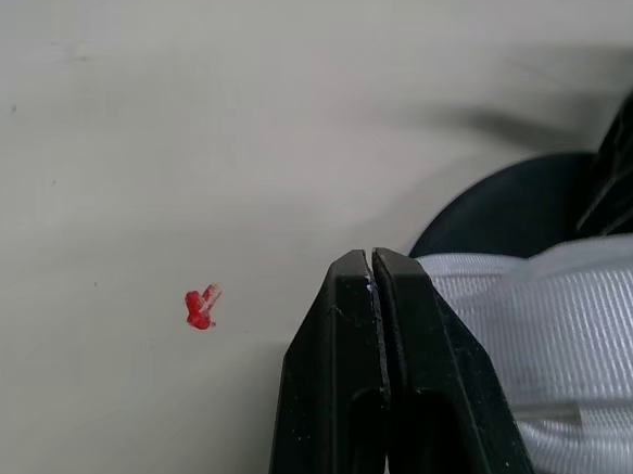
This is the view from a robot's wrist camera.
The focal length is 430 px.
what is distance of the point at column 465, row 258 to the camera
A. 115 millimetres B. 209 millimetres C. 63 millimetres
A.
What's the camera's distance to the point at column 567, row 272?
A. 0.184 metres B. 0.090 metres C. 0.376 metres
B.
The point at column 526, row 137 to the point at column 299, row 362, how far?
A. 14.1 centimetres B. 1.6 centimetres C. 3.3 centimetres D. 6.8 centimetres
A.
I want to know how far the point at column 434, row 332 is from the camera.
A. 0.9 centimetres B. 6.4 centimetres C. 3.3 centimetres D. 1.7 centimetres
B.
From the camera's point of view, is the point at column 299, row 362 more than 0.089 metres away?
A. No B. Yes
A.
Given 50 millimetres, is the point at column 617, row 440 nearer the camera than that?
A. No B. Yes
A.
